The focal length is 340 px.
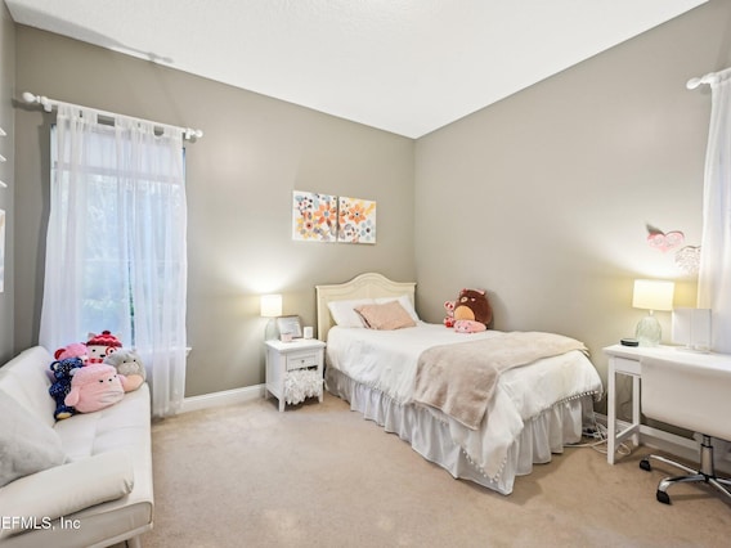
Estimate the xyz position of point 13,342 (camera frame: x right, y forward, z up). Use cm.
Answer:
(-243, 224, -47)

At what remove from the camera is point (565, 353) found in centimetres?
254

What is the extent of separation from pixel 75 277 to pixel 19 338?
1.85 ft

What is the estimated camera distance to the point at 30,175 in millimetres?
2282

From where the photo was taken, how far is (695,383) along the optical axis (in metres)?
1.81

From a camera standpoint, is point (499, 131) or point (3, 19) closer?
point (3, 19)

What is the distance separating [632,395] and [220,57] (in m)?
4.08

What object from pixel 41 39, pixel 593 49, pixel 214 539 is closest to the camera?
pixel 214 539

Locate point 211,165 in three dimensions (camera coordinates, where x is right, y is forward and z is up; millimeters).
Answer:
(-1383, 2990, 973)

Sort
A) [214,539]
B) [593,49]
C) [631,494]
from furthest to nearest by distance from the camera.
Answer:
[593,49]
[631,494]
[214,539]

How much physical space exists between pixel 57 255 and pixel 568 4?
12.4ft

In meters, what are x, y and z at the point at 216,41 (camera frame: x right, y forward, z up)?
(-1.11, 2.49, 1.73)

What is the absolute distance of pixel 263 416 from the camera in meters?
2.86

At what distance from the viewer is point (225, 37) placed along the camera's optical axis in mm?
2453

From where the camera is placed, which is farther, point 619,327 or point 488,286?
point 488,286

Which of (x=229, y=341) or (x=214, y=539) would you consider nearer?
(x=214, y=539)

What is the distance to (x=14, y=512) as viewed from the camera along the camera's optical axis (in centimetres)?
97

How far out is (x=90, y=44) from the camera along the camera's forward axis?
2492 mm

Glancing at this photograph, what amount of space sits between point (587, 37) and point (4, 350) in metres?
4.55

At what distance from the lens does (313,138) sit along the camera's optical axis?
3604mm

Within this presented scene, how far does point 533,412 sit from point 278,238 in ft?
8.45

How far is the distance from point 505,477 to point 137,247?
2.93 m

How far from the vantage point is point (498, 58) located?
9.13ft
